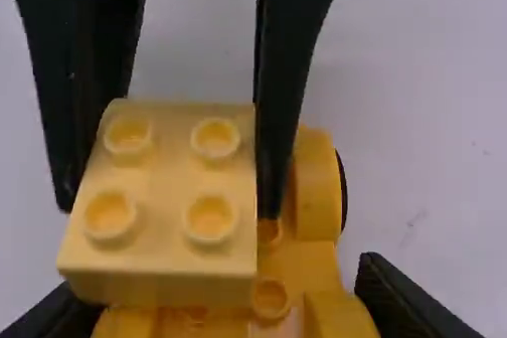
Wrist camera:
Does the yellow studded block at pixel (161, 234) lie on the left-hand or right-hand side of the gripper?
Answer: Left
